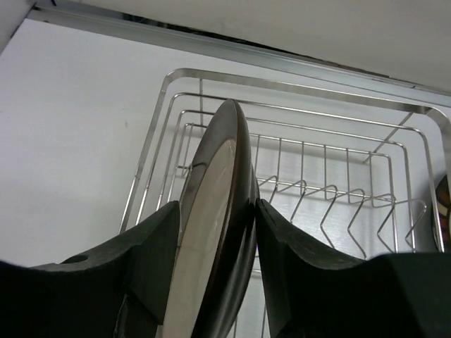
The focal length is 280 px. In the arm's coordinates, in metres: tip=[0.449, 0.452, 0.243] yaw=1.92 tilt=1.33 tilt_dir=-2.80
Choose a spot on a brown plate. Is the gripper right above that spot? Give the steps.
Brown plate: pixel (215, 267)
Going straight down, the gripper lands at: (218, 263)
Error right in the picture ≈ 0.000 m
Error up in the picture ≈ -0.033 m
Picture right, in the arm's axes = (cos(yaw), sin(yaw)) = (cos(1.92), sin(1.92)) = (-0.342, 0.940)
Picture up, in the arm's axes = (-sin(yaw), cos(yaw)) = (-0.940, -0.342)
Move = error right × picture right + error up × picture up = 0.000 × (-0.342, 0.940) + (-0.033) × (-0.940, -0.342) = (0.031, 0.011) m
Goal = tip + move = (0.449, 0.452) + (0.031, 0.011) = (0.480, 0.463) m
Length of the move = √(0.031² + 0.011²) = 0.033 m
Lined up (within 0.02 m)? 0.033 ≥ 0.02, so no
